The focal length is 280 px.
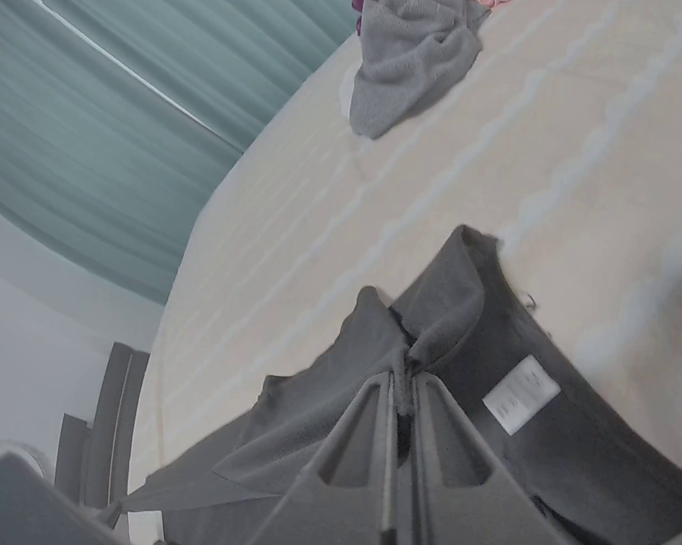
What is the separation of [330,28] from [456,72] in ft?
4.458

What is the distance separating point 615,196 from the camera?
0.098 meters

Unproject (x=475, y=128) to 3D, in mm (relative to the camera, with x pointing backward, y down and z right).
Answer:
(-191, -114, 106)

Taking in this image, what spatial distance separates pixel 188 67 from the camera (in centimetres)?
115.6

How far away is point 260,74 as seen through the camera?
1.245 m

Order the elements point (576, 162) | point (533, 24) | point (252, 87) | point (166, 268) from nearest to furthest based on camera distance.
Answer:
point (576, 162) < point (533, 24) < point (252, 87) < point (166, 268)

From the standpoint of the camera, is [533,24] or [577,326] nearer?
[577,326]

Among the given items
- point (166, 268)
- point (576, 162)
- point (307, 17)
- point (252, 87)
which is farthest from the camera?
point (166, 268)

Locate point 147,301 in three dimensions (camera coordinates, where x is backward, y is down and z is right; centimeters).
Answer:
(-228.5, 28.1, -166.5)

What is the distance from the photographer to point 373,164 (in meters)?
0.288

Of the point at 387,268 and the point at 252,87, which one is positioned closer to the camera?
the point at 387,268

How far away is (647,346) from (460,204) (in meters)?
0.138

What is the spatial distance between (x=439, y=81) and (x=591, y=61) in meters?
0.143

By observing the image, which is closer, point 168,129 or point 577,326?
point 577,326

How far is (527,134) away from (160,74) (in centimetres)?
172.3

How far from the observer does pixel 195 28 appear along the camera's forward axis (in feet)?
3.371

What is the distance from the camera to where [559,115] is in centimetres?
13.4

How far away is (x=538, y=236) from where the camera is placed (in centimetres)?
12.8

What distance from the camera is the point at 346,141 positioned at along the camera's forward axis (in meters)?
0.368

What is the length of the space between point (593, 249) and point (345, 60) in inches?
31.74

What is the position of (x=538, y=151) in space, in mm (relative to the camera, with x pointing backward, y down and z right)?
(-142, -75, 124)

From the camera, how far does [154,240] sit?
1899 mm

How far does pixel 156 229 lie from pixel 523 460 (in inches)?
88.03
